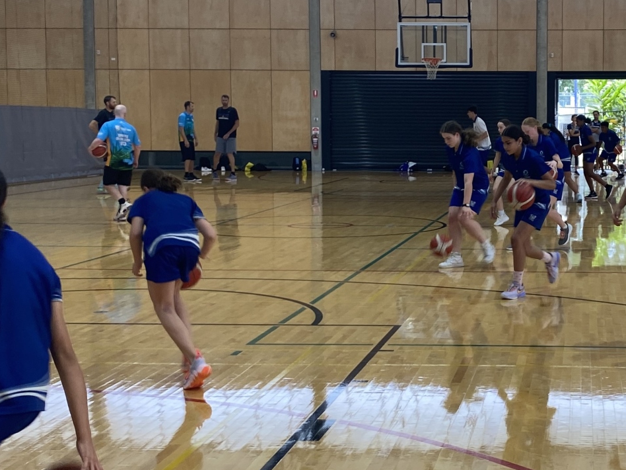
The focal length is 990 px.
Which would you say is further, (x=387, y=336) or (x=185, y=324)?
(x=387, y=336)

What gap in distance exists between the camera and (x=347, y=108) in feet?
98.2

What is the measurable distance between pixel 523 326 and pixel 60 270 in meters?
5.59

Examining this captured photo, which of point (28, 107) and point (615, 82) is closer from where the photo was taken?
point (28, 107)

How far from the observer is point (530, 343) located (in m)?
7.31

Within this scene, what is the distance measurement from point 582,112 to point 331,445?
26.5 metres

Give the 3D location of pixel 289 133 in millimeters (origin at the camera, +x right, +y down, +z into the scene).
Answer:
(-709, -3084, 30237)

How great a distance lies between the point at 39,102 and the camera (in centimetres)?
2872

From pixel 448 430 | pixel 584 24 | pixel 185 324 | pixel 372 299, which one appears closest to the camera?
pixel 448 430

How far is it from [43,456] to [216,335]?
289 cm

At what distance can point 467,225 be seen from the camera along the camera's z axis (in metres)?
10.6

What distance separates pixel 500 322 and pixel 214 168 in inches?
752

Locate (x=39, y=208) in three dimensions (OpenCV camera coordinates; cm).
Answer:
(-507, -49, 1860)

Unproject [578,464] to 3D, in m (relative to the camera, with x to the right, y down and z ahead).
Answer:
(1.27, 1.10, 4.70)

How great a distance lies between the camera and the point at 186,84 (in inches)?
1189

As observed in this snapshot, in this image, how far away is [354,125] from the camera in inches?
1181

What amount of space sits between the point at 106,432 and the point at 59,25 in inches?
1008

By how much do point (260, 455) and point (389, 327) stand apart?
10.6 ft

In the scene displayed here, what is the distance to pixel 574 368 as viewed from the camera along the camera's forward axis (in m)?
6.57

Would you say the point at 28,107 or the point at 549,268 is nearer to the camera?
the point at 549,268

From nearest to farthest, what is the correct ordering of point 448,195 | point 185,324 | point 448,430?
1. point 448,430
2. point 185,324
3. point 448,195

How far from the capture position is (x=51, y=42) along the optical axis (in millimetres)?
29152

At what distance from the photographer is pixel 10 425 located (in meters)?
3.00
